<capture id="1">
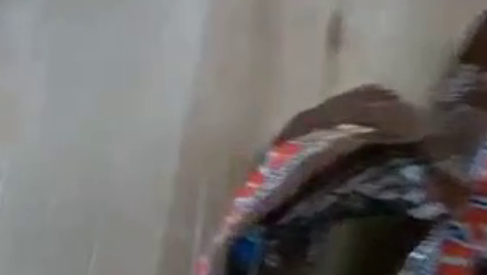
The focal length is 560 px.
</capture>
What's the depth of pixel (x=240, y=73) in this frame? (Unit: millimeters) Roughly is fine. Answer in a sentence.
By my estimate, pixel (x=240, y=73) is 135 millimetres from the camera.
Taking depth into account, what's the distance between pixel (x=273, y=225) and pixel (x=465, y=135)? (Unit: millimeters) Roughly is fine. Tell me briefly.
Straight-line distance, pixel (x=273, y=225) to pixel (x=465, y=135): 37 millimetres.
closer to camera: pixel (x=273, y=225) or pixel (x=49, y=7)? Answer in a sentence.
Measured from the camera, the closer of pixel (x=273, y=225) and pixel (x=49, y=7) is pixel (x=273, y=225).
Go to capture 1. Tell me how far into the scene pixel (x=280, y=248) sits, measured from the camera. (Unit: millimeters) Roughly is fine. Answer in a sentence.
Pixel (x=280, y=248) appears at a camera distance of 108 millimetres.
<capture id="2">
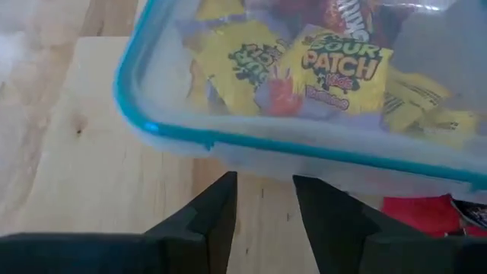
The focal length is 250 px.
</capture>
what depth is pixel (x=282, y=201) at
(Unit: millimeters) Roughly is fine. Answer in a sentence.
The distance between the lens and pixel (x=282, y=201) is 157 millimetres.
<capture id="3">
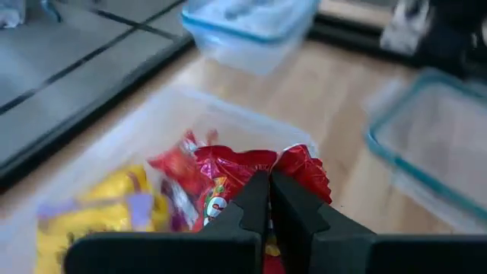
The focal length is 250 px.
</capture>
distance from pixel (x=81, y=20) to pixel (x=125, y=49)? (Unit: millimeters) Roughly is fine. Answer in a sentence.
The estimated distance from pixel (x=125, y=49) to pixel (x=81, y=20) is 760 millimetres.
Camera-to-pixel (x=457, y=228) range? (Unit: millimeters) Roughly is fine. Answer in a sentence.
In this image, the depth of pixel (x=457, y=228) is roughly 231 millimetres.
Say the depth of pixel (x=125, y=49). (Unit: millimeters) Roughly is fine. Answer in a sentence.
Measured from the camera, pixel (x=125, y=49) is 1853 millimetres away.
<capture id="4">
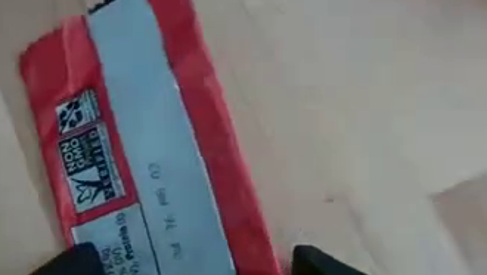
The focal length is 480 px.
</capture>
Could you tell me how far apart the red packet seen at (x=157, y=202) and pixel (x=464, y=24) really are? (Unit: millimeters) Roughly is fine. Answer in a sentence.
In the real scene, the red packet seen at (x=157, y=202) and pixel (x=464, y=24) are separated by 84 millimetres, point to point.
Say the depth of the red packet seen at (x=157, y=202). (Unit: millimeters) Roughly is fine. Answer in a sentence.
In camera coordinates, the red packet seen at (x=157, y=202) has a depth of 96 millimetres.
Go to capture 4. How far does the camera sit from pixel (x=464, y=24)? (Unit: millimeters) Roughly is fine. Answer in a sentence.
The distance from the camera to pixel (x=464, y=24) is 126 millimetres.
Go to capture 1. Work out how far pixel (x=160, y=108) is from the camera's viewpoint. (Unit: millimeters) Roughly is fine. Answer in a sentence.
Measured from the camera, pixel (x=160, y=108) is 133 millimetres away.
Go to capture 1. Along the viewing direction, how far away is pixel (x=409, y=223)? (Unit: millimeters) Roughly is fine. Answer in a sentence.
Pixel (x=409, y=223) sits 116 millimetres from the camera.
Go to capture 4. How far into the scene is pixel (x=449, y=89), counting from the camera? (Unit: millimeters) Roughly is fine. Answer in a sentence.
The range from the camera to pixel (x=449, y=89) is 119 millimetres.
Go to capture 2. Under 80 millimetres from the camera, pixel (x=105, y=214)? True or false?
false
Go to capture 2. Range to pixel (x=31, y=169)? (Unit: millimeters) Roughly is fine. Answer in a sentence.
The estimated depth of pixel (x=31, y=169) from the camera is 157 millimetres.
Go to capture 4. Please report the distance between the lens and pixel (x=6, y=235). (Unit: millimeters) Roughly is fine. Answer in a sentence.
The distance between the lens and pixel (x=6, y=235) is 91 millimetres.
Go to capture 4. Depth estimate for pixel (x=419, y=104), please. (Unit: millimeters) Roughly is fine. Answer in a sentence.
Pixel (x=419, y=104) lies at roughly 117 millimetres from the camera.
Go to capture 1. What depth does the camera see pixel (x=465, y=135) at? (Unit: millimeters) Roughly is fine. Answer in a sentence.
Pixel (x=465, y=135) appears at a camera distance of 110 millimetres.
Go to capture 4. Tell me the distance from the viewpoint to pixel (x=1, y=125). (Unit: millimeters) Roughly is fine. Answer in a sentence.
Pixel (x=1, y=125) is at a depth of 98 millimetres.
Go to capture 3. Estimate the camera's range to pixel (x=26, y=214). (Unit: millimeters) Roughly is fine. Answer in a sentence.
The range from the camera to pixel (x=26, y=214) is 257 millimetres.
